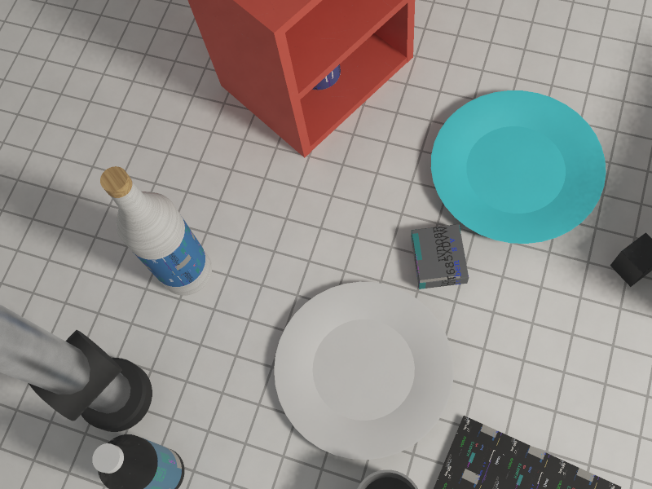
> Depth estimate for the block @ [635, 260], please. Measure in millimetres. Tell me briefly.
The camera is 982 mm from the block @ [635, 260].
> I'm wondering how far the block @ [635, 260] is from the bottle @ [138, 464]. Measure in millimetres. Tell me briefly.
I get 667 mm.
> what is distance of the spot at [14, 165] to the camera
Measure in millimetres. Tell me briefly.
Approximately 1185 mm.
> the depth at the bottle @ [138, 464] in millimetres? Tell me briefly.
Its depth is about 842 mm.
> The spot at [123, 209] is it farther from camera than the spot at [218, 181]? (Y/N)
N.
